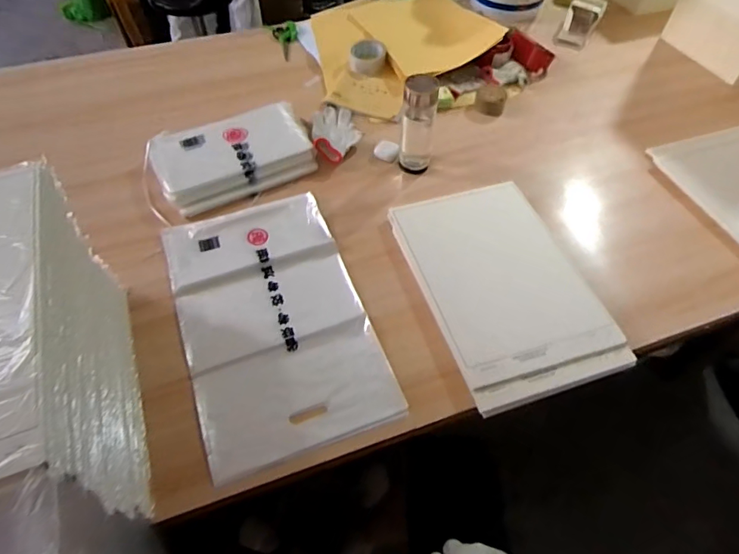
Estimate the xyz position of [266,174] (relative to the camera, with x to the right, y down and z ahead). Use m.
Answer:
(-0.211, -0.210, 0.952)

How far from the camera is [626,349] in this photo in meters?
0.71

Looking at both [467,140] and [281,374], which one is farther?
[467,140]

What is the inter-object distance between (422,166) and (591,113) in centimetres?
47.0

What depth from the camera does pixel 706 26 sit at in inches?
46.99

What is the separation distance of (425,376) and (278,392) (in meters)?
0.22

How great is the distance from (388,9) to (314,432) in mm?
1221

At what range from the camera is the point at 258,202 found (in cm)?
93.3

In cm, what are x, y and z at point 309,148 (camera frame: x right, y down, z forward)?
(-12.6, -27.2, 98.0)

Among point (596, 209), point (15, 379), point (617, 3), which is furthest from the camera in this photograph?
point (617, 3)

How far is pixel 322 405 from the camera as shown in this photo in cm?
68.1

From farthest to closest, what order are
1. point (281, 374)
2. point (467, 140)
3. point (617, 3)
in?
point (617, 3), point (467, 140), point (281, 374)

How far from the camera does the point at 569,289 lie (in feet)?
2.59

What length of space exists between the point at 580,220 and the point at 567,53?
0.61 m

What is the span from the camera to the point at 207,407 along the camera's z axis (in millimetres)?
676

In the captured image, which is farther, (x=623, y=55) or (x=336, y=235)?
(x=623, y=55)

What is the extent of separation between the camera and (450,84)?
1148 mm

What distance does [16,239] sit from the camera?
499mm

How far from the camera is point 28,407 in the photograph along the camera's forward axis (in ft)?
1.27

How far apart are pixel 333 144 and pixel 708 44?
1019mm

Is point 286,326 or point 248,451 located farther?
point 286,326

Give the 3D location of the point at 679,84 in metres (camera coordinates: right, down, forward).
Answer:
(0.789, -0.490, 1.180)

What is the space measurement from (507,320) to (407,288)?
0.573 ft
